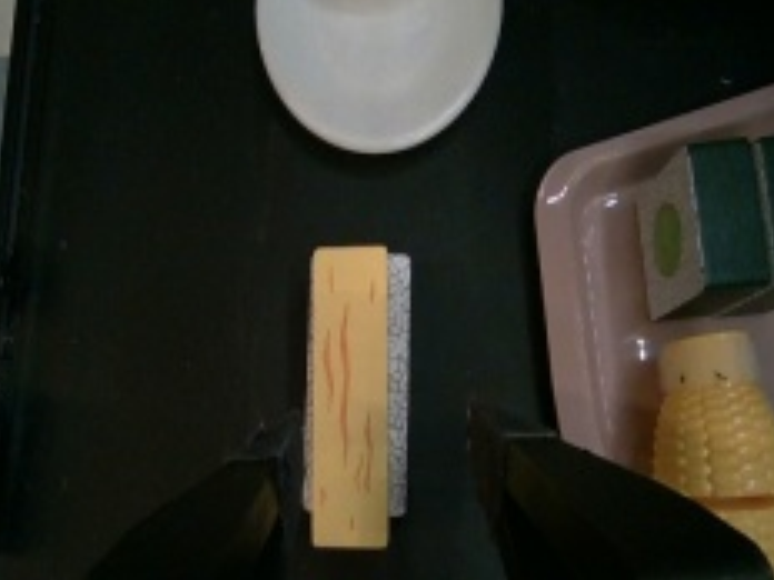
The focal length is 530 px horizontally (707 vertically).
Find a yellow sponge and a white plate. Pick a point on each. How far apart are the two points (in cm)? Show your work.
Yellow sponge: pixel (361, 395), depth ≈ 18.5 cm
White plate: pixel (378, 28), depth ≈ 22.2 cm
Difference across the image ≈ 11.6 cm
Depth difference = 22.2 - 18.5 = 3.7 cm
Total distance = sqrt(difference across the image^2 + depth difference^2) = sqrt(11.6^2 + 3.7^2) = 12.2 cm
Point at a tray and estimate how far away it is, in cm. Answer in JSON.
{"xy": [588, 198], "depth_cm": 19.9}
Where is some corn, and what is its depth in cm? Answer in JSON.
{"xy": [728, 445], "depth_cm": 15.9}
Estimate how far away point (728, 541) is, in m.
0.075
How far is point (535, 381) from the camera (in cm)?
20.2
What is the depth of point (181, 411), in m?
0.219
